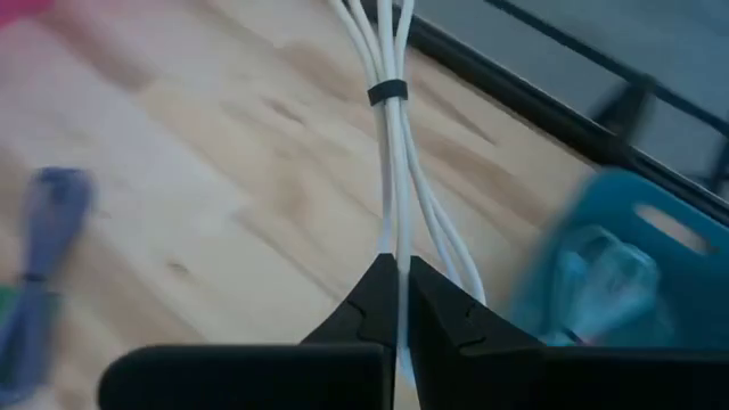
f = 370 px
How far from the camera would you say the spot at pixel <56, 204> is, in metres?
around 0.277 metres
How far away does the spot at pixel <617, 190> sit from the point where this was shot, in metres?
around 0.261 metres
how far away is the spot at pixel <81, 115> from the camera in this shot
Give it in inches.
around 12.2 inches
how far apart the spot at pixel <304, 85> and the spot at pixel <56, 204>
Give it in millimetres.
around 218 millimetres
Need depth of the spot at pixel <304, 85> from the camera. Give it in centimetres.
around 34.4 centimetres
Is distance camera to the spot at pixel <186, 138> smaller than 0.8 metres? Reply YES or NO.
YES
